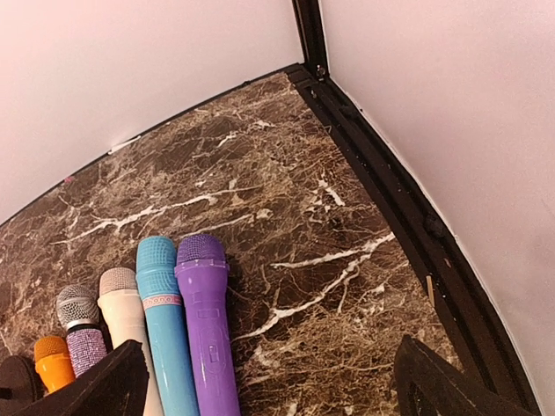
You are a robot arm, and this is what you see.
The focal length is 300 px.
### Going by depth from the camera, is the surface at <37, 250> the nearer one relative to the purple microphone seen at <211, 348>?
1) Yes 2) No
2) No

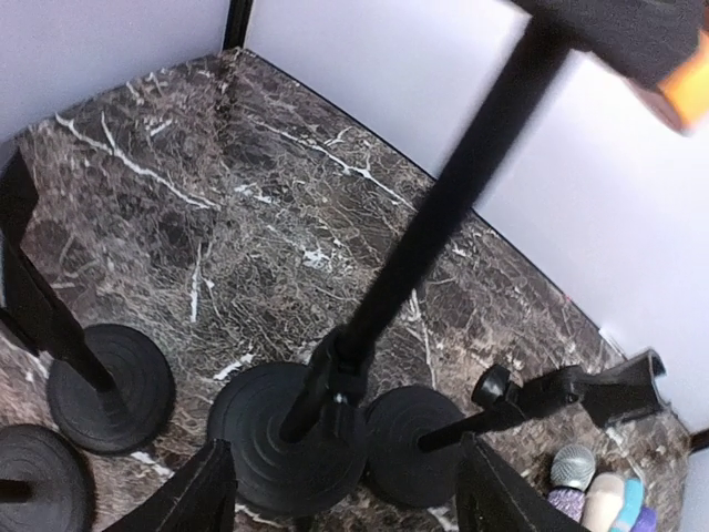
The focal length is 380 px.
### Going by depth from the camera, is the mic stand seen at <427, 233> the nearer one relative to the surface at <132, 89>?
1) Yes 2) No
1) Yes

